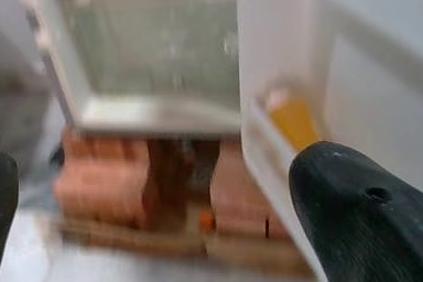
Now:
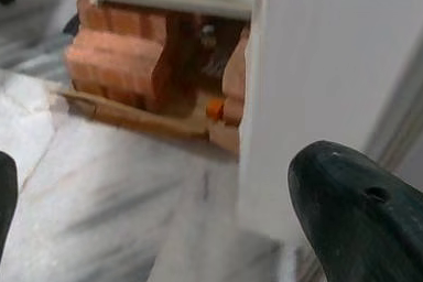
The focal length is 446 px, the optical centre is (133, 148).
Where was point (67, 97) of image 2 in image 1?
[60, 226]
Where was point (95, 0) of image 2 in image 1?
[77, 134]
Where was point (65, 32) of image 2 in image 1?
[51, 163]
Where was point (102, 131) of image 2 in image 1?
[99, 258]
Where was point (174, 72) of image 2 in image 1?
[161, 189]
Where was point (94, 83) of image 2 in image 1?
[85, 211]
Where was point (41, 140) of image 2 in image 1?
[37, 275]
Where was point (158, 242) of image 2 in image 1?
out of view
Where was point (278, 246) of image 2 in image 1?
out of view
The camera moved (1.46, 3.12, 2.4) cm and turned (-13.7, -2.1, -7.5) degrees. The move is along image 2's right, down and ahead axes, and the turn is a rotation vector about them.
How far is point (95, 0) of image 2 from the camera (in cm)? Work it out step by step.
Same point in image 1: (77, 134)
Lens distortion: small
Without the rotation = (77, 134) rotated by (13.7, 2.1, 7.5) degrees = (101, 18)
Parallax in y = 18 - 0 = 18 px
Pixels from centre = 18 - 148 = -130 px
Depth = (focal length * move down - pixels from centre * move ahead) / parallax = (446 * 3.12 - (-130) * 2.4) / 18 = (1391.52 - (-312)) / 18 = 1703.52 / 18 = 94.6 cm
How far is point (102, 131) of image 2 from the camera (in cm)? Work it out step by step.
Same point in image 1: (99, 258)
Lens distortion: small
Without the rotation = (99, 258) rotated by (13.7, 2.1, 7.5) degrees = (109, 145)
Parallax in y = 145 - 131 = 14 px
Pixels from centre = 145 - 148 = -3 px
Depth = (focal length * move down - pixels from centre * move ahead) / parallax = (446 * 3.12 - (-3) * 2.4) / 14 = (1391.52 - (-7.2)) / 14 = 1398.72 / 14 = 99.9 cm
